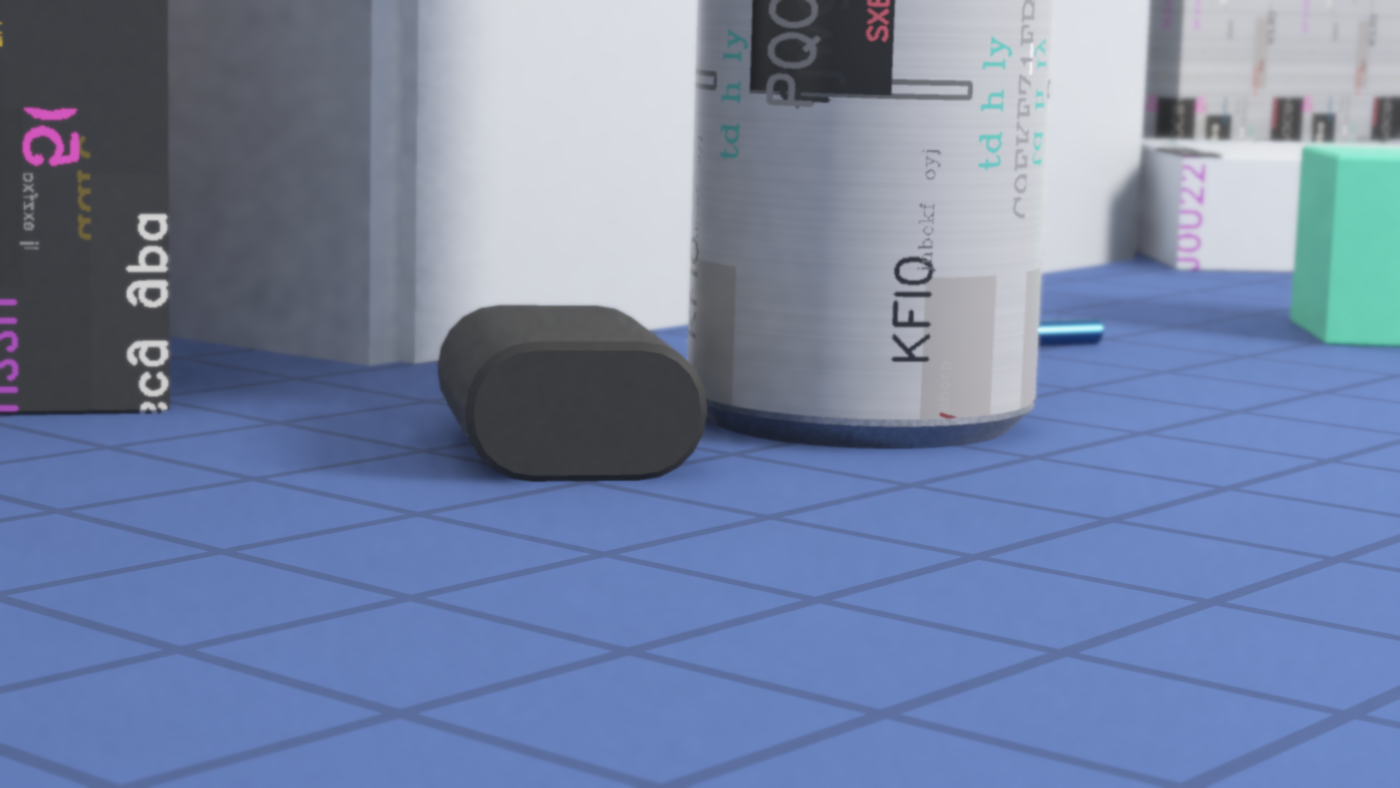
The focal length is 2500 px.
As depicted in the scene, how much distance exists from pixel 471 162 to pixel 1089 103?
0.231m

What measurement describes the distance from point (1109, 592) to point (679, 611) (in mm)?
49

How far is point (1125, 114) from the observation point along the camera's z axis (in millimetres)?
638

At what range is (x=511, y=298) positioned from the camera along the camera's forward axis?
45.1 centimetres

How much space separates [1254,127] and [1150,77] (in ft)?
0.132

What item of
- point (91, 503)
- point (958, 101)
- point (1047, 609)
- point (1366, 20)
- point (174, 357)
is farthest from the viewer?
point (1366, 20)

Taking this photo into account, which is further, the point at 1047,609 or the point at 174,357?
the point at 174,357

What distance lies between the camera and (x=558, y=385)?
327 mm

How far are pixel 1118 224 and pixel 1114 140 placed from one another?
2.2 cm

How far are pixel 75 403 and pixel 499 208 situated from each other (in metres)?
0.101

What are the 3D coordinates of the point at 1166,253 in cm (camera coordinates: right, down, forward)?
(11.8, -3.6, 63.4)

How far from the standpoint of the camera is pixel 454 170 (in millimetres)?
435

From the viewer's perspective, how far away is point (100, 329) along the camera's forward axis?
36.9cm

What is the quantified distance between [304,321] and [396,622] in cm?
19.0

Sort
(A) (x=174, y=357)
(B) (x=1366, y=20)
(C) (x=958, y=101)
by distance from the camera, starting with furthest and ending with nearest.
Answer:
(B) (x=1366, y=20) → (A) (x=174, y=357) → (C) (x=958, y=101)

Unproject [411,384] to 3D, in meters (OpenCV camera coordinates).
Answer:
(-0.047, -0.002, 0.409)

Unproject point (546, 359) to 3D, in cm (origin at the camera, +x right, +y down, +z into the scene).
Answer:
(-2.0, -0.4, 32.6)

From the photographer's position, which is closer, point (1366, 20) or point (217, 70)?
point (217, 70)

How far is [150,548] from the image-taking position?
0.933 ft

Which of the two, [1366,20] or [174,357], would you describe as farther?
[1366,20]

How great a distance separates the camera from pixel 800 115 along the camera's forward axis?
0.352m

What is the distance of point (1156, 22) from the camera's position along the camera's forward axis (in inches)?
27.85

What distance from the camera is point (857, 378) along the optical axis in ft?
1.166
